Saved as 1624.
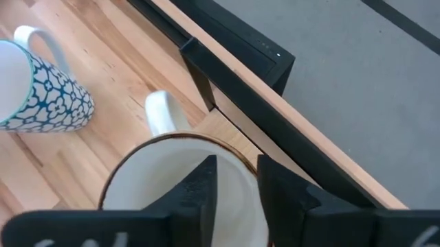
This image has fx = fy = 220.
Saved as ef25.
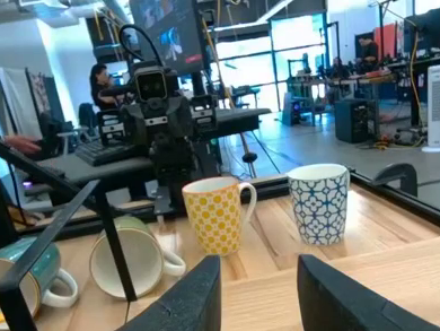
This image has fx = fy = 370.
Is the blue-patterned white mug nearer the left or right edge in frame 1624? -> Left.
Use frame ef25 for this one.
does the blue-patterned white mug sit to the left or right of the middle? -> Right.
